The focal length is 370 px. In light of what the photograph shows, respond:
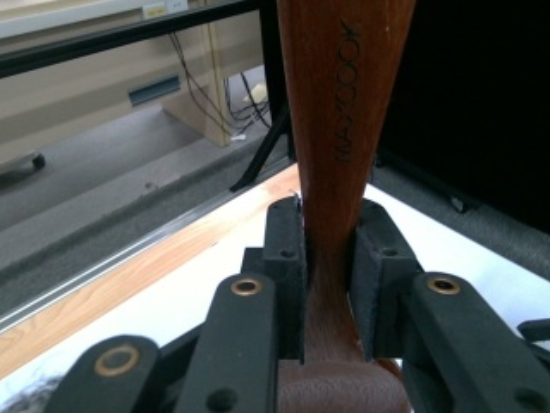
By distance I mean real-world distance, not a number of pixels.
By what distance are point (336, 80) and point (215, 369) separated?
5.0cm

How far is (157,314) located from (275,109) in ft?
4.215

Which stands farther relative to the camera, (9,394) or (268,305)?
(9,394)

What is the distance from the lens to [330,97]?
6.7 cm

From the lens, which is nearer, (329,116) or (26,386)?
(329,116)

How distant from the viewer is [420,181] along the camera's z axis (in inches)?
63.53

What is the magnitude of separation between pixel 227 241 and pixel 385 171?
1347 millimetres

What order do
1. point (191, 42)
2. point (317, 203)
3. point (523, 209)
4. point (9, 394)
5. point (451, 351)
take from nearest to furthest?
point (451, 351)
point (317, 203)
point (9, 394)
point (523, 209)
point (191, 42)

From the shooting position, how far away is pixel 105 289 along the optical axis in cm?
49.1

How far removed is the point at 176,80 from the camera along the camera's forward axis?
1.478 m

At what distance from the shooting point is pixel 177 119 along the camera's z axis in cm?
202.0

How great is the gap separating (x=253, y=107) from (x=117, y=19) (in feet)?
2.824

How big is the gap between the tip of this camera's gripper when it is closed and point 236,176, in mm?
1551

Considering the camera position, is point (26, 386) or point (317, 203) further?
point (26, 386)

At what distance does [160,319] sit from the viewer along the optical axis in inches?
17.13

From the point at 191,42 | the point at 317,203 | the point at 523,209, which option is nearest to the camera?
the point at 317,203

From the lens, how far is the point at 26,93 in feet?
3.822

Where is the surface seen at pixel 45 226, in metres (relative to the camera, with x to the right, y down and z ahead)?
(-0.884, 0.076, 1.451)

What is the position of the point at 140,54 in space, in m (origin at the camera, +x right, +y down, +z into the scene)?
(-0.479, -0.542, 1.334)

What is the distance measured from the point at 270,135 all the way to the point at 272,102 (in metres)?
0.205

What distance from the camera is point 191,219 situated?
144.9 centimetres

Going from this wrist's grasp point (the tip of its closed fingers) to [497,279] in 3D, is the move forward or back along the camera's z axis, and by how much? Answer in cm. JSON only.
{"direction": "forward", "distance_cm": 34.3}

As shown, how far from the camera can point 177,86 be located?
1.499 m

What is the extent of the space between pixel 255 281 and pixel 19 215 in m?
1.750

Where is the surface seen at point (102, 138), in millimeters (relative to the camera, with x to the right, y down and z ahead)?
(-875, -345, 1908)

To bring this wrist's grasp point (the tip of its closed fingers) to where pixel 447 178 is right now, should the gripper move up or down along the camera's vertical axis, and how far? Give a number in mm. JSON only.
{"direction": "up", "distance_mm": 110}

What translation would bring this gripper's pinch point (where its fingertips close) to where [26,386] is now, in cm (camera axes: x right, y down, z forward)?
(-26.6, 17.6, 27.1)
